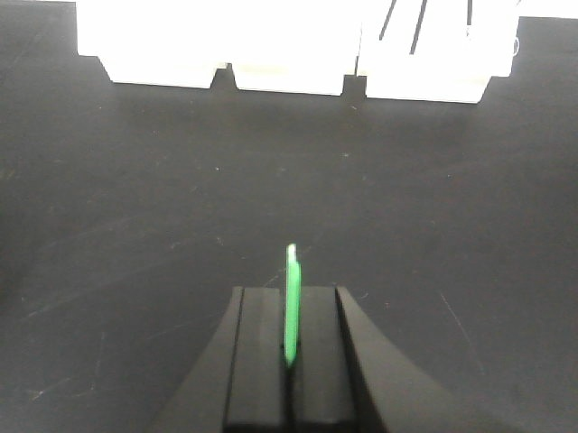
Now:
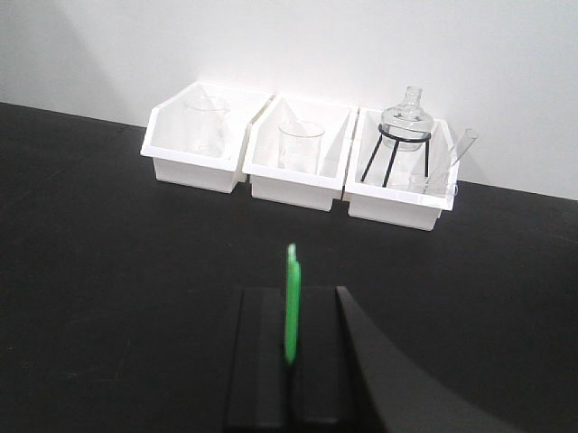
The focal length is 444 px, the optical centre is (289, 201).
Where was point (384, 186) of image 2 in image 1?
[412, 52]
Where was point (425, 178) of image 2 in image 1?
[468, 27]
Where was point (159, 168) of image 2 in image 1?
[110, 67]
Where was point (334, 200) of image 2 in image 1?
[346, 77]
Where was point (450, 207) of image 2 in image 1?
[505, 74]
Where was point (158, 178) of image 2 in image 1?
[114, 80]
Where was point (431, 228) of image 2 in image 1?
[478, 99]
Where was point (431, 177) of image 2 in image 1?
[476, 24]
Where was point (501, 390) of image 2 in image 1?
out of view
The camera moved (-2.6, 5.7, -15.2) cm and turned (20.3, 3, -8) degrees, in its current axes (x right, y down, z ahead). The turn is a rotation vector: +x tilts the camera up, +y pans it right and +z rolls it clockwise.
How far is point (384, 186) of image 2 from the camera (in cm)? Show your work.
Same point in image 1: (412, 52)
Lens distortion: small
Without the rotation = (412, 52) rotated by (-20.3, -3, 8) degrees = (390, 231)
Disparity in y = 231 - 186 = 45 px
Pixels from centre = 231 - 201 = 30 px
Depth = (focal length * move down - pixels from centre * move ahead) / disparity = (444 * 5.7 - 30 * (-15.2)) / 45 = (2530.8 - (-456)) / 45 = 2986.8 / 45 = 66.4 cm
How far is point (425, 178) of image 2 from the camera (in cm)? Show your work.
Same point in image 1: (468, 27)
Lens distortion: small
Without the rotation = (468, 27) rotated by (-20.3, -3, 8) degrees = (442, 216)
Disparity in y = 216 - 178 = 38 px
Pixels from centre = 216 - 201 = 15 px
Depth = (focal length * move down - pixels from centre * move ahead) / disparity = (444 * 5.7 - 15 * (-15.2)) / 38 = (2530.8 - (-228)) / 38 = 2758.8 / 38 = 72.6 cm
